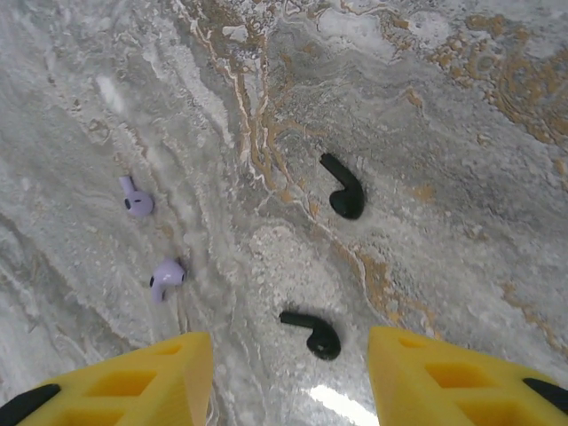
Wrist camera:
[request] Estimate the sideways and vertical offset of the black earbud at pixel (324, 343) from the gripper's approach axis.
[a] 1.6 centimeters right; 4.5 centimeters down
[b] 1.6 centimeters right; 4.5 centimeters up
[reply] [a]
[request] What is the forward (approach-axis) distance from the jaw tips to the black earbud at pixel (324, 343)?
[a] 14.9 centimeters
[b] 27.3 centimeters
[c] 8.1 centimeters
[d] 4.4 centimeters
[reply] [d]
